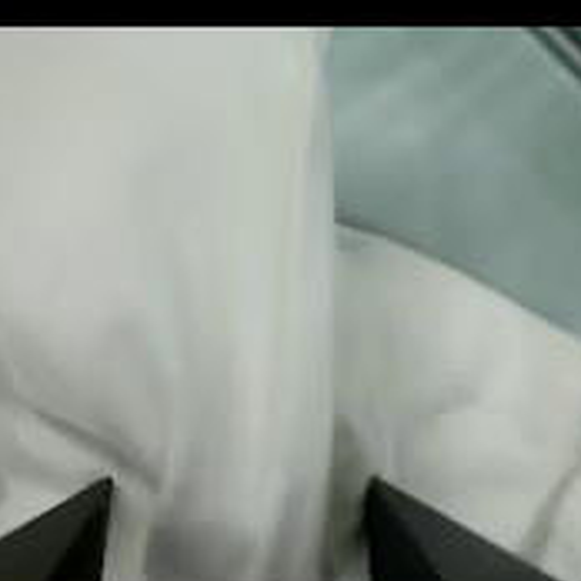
Input: quick check: pixel 455,58 or pixel 55,565 closer to cam?
Output: pixel 55,565
Input: Distance, pixel 519,48 to pixel 455,58?
Output: 0.015 metres
Input: Let me know the depth of pixel 368,168.
Output: 0.213 metres
Input: In this photo, does pixel 429,282 lie less than 0.33 metres from the point the shot was taken from? (Y/N)
Output: Y
Input: What's the distance to pixel 479,168 from the camera position?
Output: 0.204 metres
Input: Need the camera-distance difference: pixel 519,48 minus pixel 55,532.
Output: 0.055 metres
Input: Measure the straight-line distance from pixel 55,532 to pixel 479,168.
Output: 0.136 metres
